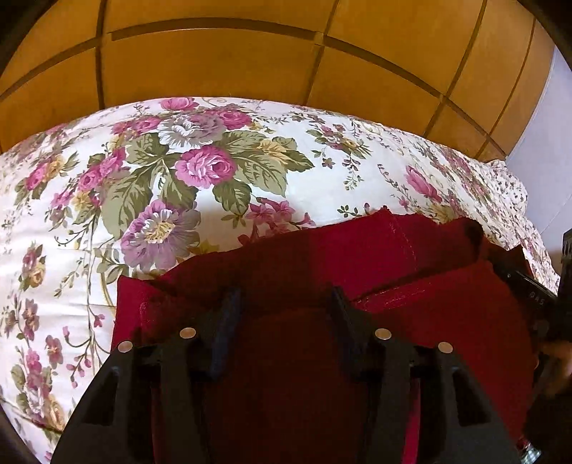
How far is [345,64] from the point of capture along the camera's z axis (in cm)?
30.6

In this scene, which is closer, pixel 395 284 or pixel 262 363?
pixel 262 363

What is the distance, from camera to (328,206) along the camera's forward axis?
0.172 m

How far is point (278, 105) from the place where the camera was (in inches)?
12.08

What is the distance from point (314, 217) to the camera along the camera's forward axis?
0.533ft

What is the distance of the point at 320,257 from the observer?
0.446 ft

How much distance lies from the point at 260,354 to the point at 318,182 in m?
0.145

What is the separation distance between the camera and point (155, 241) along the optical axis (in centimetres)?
12.5

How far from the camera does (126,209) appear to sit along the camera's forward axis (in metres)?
0.130

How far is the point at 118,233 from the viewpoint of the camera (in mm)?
119

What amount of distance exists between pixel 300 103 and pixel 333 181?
271 millimetres

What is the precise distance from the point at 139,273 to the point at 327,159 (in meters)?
0.193

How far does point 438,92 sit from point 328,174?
49.4 centimetres

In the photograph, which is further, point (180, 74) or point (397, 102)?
point (397, 102)

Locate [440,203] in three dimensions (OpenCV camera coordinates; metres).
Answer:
(0.203, -0.046, 0.231)

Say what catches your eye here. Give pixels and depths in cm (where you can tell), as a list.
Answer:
- floral bedspread [178, 171]: 15.9 cm
- pale wall [557, 142]
- wooden panelled wardrobe [250, 60]: 27.7 cm
- dark red knitted garment [410, 257]: 14.7 cm

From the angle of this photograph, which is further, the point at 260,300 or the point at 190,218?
the point at 190,218

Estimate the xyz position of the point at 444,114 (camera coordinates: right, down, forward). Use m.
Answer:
(0.448, -0.350, 0.418)
